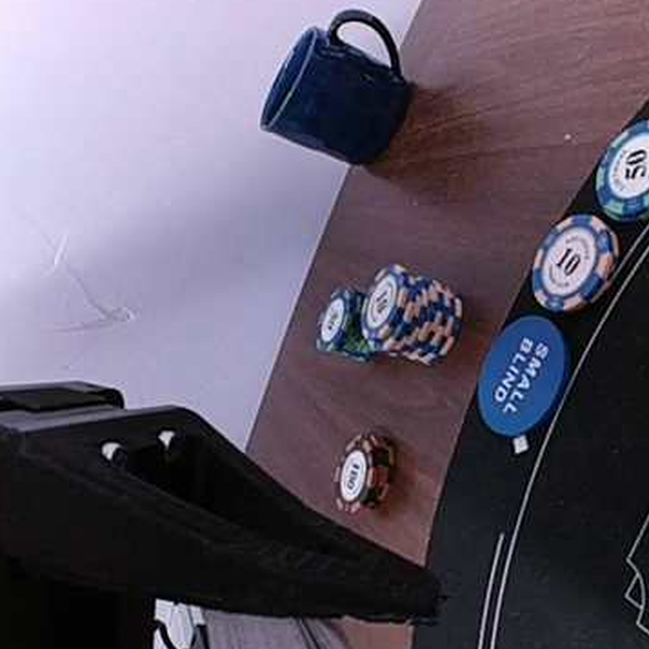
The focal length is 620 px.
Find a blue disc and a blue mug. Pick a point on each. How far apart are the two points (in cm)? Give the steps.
Blue disc: at (528, 362), depth ≈ 23.4 cm
Blue mug: at (339, 100), depth ≈ 39.9 cm
Gap in the image plane ≈ 21.8 cm
Depth gap = 39.9 − 23.4 = 16.5 cm
Distance = √(gap in the image plane² + depth gap²) = √(21.8² + 16.5²) = 27.3 cm
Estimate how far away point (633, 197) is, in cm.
20.2
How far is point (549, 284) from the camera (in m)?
0.230
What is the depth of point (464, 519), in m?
0.250
